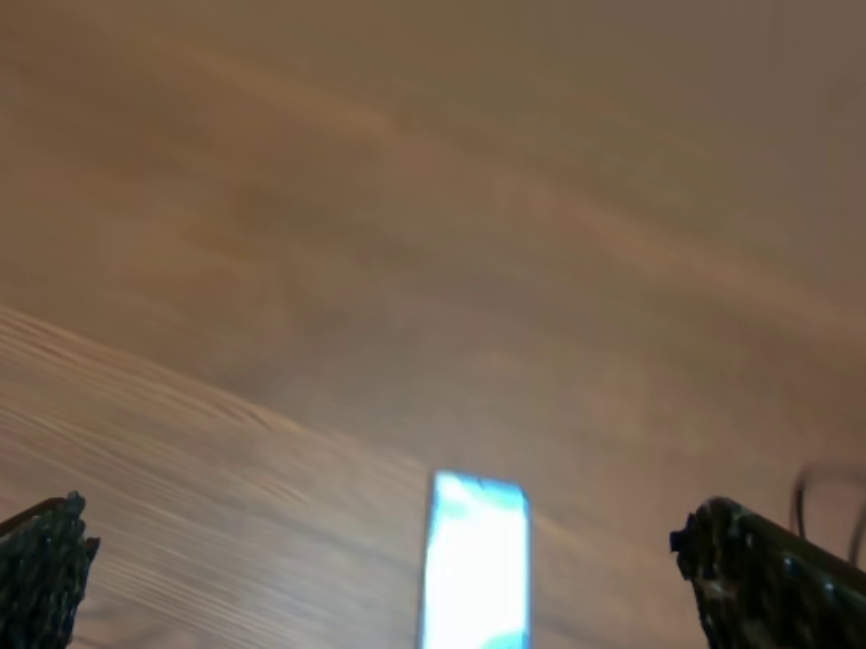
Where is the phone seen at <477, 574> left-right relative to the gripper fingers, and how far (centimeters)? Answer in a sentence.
The left-right offset of the phone seen at <477, 574> with respect to the end effector is 8.0 centimeters to the right.
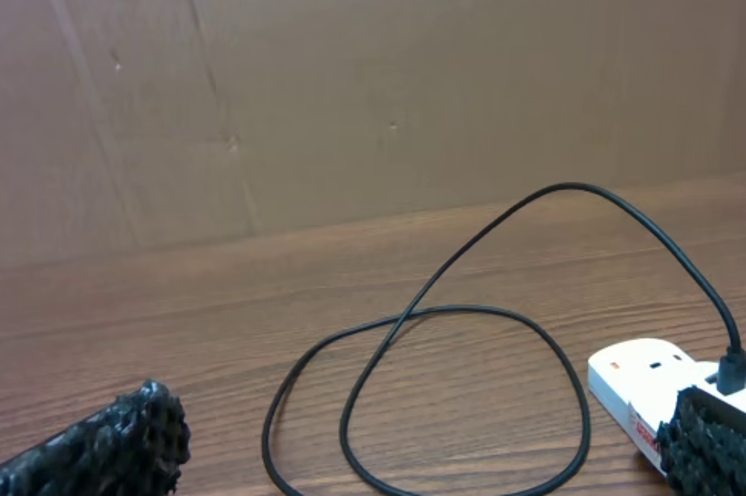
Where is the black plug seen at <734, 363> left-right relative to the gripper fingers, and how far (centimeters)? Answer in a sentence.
The left-right offset of the black plug seen at <734, 363> with respect to the end effector is 15.0 centimeters to the right.
